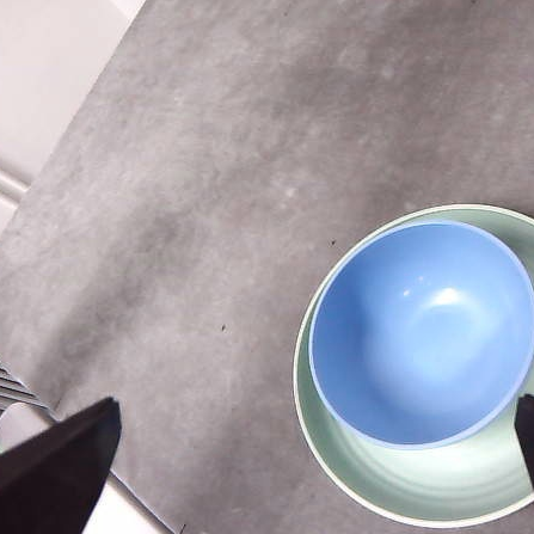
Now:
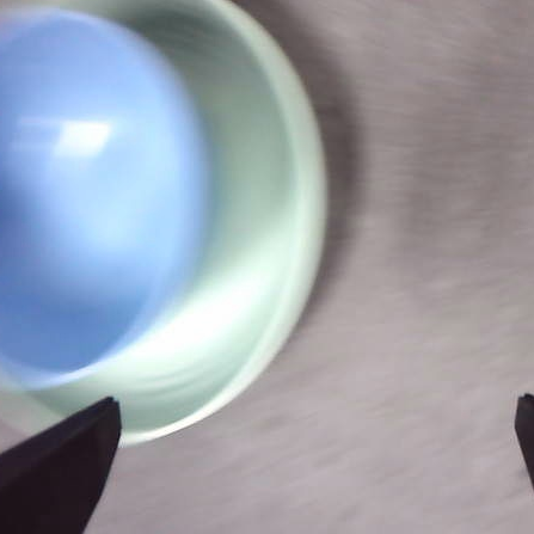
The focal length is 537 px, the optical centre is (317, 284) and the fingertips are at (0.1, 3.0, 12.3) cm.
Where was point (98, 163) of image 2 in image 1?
[444, 318]
